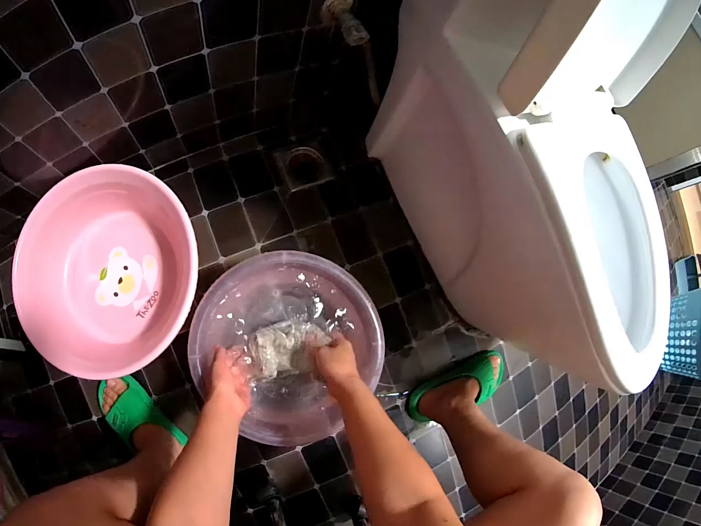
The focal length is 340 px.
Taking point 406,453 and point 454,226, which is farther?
point 454,226

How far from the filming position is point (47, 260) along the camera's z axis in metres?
0.44

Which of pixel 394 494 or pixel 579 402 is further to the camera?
pixel 579 402

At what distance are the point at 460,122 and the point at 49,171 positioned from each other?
62.9cm

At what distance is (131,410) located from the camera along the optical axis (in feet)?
1.51

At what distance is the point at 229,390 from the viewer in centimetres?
42.6

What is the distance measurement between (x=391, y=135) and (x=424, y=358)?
452 mm

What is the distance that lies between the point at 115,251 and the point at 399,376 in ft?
2.03

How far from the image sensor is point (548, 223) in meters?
0.34

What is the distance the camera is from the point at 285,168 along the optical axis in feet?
2.23

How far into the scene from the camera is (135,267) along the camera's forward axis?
0.55 metres

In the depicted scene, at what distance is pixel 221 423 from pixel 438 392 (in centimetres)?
43.5

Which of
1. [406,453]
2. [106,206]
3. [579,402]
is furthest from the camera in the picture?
[579,402]

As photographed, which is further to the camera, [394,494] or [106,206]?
[106,206]

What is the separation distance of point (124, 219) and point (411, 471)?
62.7 centimetres

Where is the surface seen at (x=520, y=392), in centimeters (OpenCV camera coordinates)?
(45.2, 31.6, 75.8)

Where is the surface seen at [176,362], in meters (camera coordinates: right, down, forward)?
(-0.321, 0.185, 0.556)

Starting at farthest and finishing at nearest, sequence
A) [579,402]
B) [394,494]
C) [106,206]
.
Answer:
[579,402] → [106,206] → [394,494]

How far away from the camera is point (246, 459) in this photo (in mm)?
558

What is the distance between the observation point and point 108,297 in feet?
1.70

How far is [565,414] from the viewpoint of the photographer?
37.40 inches

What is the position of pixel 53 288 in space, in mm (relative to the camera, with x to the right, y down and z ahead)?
(-550, 36, 459)

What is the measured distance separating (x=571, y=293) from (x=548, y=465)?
0.693ft
